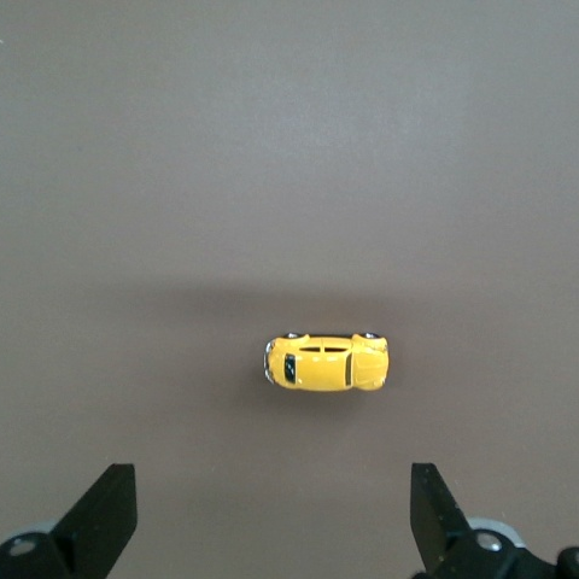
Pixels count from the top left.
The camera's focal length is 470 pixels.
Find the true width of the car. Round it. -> 5 cm
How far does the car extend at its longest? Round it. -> 11 cm
